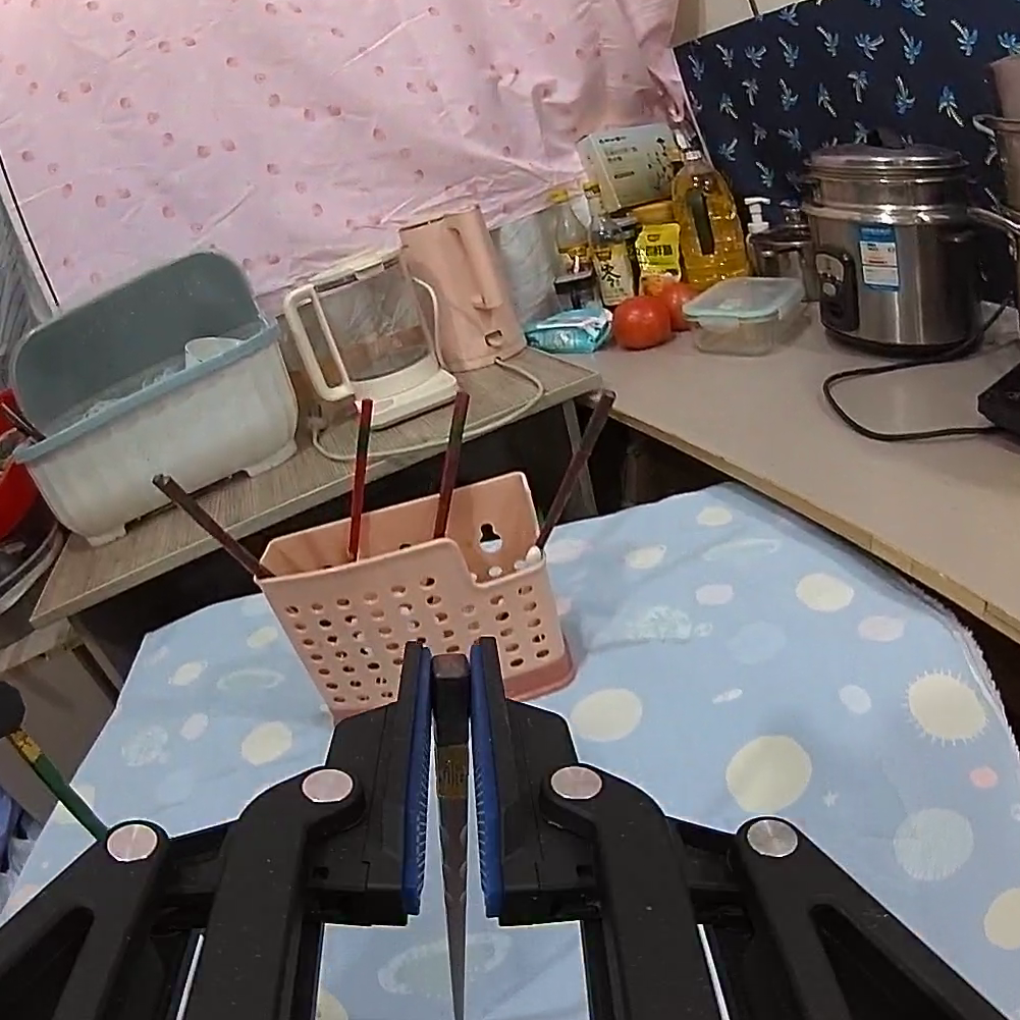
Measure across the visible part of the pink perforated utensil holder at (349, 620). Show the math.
Actual size ≈ 18.0 cm
Edge pixels: (296, 648), (548, 578)
Size in pixels = √((548 - 296)² + (648 - 578)²) = 262 px
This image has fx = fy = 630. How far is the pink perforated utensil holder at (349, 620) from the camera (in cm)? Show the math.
Distance from the camera = focal length · actual size / size in pixels = 630 · 18.0 / 262 = 43.3 cm
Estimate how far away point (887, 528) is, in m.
0.413
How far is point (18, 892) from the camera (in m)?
0.351
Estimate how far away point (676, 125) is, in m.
1.124
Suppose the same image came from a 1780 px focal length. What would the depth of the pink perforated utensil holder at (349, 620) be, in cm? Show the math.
Distance from the camera = focal length · actual size / size in pixels = 1780 · 18.0 / 262 = 122.3 cm
